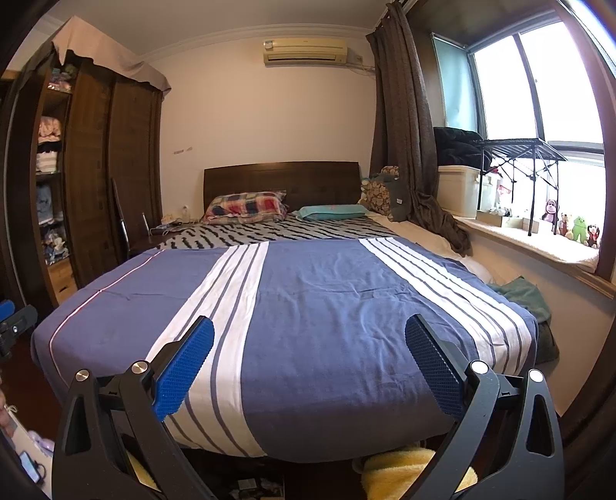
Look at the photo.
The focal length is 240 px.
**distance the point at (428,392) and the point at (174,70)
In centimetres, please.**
317.7 centimeters

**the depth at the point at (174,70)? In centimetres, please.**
173.6 centimeters

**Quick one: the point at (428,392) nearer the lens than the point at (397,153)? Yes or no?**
yes

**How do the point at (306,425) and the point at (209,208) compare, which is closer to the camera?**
the point at (306,425)

